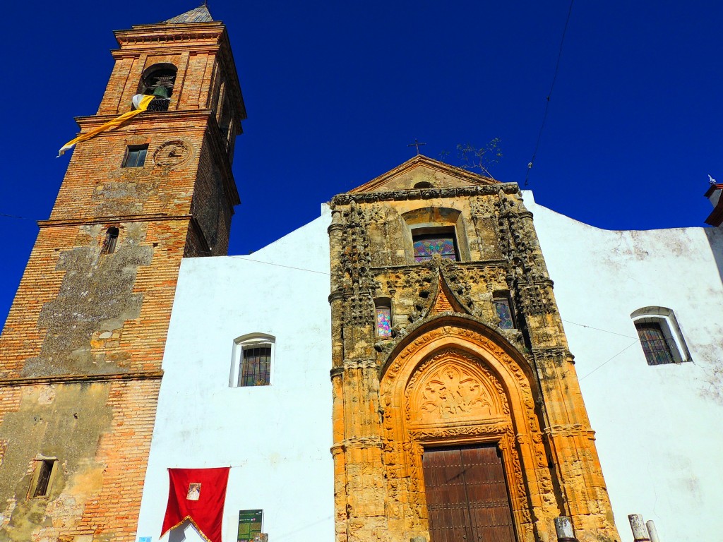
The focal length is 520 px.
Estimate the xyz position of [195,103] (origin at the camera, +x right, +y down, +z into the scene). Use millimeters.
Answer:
(-5192, -5259, 16219)

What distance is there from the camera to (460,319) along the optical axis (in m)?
11.2

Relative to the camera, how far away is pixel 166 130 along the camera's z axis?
1530cm

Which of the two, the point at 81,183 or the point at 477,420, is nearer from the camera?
the point at 477,420

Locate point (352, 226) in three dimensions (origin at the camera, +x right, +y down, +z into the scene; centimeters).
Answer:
(-22, -109, 1273)

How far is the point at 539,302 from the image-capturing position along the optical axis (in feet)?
36.3

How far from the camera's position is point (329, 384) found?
1054 centimetres

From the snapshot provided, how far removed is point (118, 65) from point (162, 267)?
9.42m

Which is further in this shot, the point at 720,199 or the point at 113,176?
the point at 113,176

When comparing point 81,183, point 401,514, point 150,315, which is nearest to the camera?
point 401,514

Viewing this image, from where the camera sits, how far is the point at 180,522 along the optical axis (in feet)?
30.0

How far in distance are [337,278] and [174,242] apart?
4.18m

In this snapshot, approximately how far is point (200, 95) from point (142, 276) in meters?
7.18

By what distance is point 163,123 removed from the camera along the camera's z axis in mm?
15469

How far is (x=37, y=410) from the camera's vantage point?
10.3 metres

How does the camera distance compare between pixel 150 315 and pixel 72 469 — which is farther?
pixel 150 315

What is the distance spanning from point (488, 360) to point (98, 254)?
9.49m

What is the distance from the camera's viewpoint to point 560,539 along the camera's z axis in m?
7.95

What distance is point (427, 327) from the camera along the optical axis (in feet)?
36.8

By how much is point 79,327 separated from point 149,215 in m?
3.30

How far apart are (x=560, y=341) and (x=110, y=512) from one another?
30.1 feet

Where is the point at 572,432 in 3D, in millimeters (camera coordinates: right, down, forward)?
(3942, 3007, 9641)

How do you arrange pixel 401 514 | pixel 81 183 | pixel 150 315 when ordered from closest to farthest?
pixel 401 514 → pixel 150 315 → pixel 81 183
